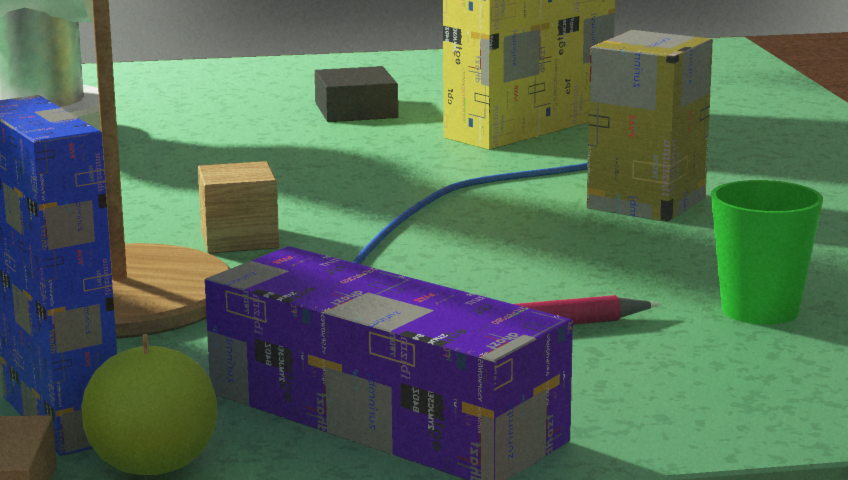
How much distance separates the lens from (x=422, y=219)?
4.309ft

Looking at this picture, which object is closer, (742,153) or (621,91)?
(621,91)

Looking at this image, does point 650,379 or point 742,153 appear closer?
point 650,379

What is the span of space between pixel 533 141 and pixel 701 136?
22.2 centimetres

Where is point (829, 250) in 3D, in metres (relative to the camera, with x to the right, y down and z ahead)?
(0.289, 0.007, 1.238)

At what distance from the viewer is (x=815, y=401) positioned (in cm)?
99.0

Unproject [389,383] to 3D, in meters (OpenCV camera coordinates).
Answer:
(-0.018, 0.076, 0.916)

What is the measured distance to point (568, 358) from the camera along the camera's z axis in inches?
36.37

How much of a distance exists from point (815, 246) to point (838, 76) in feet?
14.328

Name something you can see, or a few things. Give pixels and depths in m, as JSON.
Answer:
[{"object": "block", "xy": [238, 207], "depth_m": 1.235}]

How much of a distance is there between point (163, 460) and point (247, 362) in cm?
11.0

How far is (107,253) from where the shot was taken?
2.991ft

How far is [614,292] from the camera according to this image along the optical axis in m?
1.161

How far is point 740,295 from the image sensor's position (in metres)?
1.101

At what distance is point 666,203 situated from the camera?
1298 millimetres

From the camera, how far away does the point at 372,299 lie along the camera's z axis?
949 mm

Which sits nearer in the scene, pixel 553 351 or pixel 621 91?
pixel 553 351

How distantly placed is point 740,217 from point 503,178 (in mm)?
354
